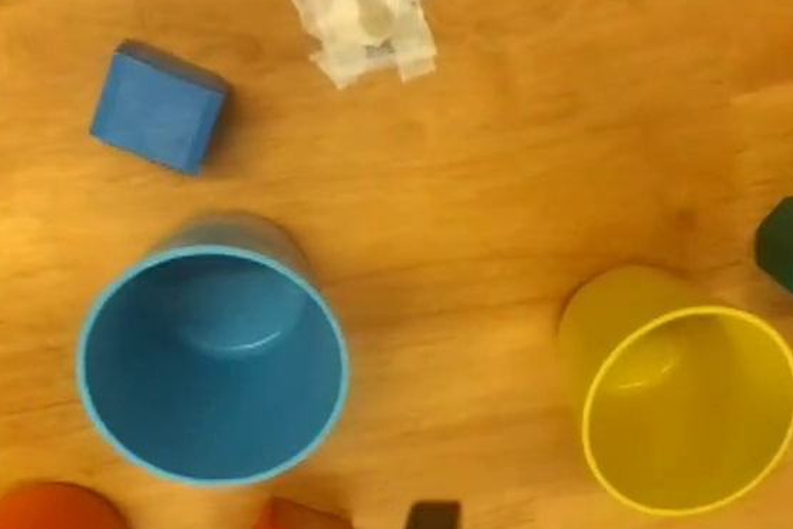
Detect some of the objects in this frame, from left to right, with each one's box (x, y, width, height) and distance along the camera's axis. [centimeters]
1. blue cup: [77, 214, 273, 272], 39.4 cm
2. blue block: [90, 42, 141, 133], 33.1 cm

